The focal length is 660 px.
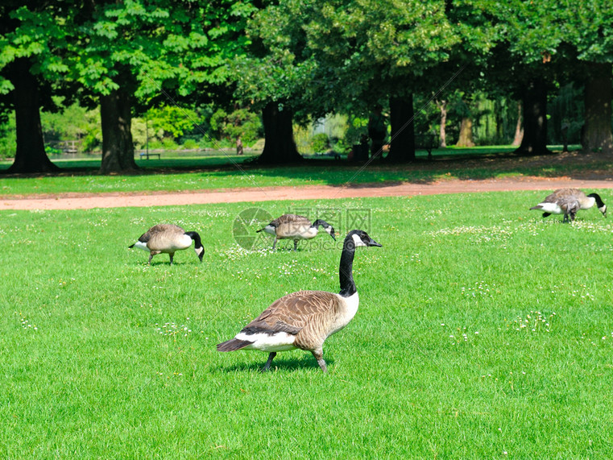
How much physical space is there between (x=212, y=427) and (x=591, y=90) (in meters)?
34.2

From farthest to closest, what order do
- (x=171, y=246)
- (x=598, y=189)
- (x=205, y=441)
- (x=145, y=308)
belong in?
(x=598, y=189), (x=171, y=246), (x=145, y=308), (x=205, y=441)

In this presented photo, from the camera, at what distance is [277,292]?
1031 cm

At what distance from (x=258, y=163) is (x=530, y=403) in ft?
127

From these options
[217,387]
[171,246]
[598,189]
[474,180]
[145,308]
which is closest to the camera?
[217,387]

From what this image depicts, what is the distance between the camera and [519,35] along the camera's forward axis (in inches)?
1127

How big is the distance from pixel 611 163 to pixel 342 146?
39019mm

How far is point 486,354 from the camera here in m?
7.48

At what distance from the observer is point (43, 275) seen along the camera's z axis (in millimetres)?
11838

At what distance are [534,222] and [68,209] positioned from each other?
1567 centimetres

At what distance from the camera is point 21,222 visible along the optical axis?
65.2 feet

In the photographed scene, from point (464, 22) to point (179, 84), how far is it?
14360mm

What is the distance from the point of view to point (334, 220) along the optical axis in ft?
59.8

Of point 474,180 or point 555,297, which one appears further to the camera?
point 474,180

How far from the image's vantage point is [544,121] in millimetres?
45789

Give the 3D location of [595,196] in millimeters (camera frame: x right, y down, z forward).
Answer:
(7629, -892, 17530)

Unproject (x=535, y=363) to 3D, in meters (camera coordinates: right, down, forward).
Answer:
(2.46, 1.44, 7.14)

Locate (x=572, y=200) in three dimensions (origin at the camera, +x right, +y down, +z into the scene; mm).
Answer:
(6724, -734, 16804)

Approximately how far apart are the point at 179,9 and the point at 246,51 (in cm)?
423

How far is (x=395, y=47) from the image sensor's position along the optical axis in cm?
2697

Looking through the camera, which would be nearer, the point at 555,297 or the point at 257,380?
the point at 257,380

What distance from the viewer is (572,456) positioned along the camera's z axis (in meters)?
5.15
